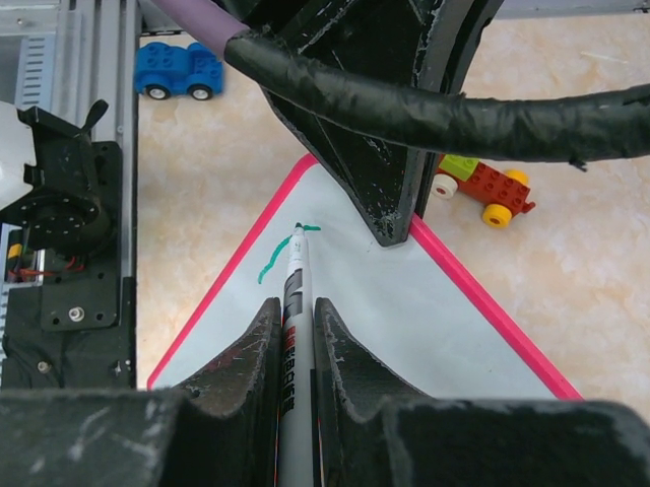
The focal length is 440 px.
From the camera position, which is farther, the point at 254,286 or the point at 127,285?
the point at 127,285

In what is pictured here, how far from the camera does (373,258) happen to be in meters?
0.186

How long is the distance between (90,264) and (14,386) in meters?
0.126

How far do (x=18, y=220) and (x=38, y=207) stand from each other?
0.079ft

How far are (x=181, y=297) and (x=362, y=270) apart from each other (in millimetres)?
292

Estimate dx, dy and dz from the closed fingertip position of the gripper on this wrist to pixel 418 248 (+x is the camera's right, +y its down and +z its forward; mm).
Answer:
(45, -20, 28)

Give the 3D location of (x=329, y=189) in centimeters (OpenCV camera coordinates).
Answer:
(0.2, -2.4, 19.7)

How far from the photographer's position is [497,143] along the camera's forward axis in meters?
0.075

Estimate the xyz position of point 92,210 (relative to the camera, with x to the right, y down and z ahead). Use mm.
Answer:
(-183, -26, 340)

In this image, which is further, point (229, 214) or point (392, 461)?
point (229, 214)

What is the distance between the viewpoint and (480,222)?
47.7cm

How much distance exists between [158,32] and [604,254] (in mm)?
584

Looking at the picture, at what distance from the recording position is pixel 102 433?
0.031 metres

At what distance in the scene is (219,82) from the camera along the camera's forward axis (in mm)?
489

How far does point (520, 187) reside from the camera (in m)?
0.459

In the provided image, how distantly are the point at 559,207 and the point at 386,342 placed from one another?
1.282 feet

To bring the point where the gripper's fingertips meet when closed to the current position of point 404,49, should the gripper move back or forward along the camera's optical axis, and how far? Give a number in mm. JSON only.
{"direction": "back", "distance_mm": 23}

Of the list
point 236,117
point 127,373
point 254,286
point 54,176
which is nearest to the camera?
point 254,286

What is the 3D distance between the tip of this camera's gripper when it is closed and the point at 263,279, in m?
0.092

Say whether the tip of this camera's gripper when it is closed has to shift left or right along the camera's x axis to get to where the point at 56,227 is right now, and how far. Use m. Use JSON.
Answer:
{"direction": "left", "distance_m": 0.200}

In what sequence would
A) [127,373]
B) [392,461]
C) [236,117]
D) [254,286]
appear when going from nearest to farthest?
[392,461] < [254,286] < [127,373] < [236,117]

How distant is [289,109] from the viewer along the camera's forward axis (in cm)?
16.3

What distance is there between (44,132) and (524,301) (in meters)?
0.455

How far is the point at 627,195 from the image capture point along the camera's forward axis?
50.1cm

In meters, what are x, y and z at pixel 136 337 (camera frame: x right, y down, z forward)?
(-0.181, 0.090, 0.416)

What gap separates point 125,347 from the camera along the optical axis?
406 mm

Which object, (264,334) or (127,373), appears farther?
(127,373)
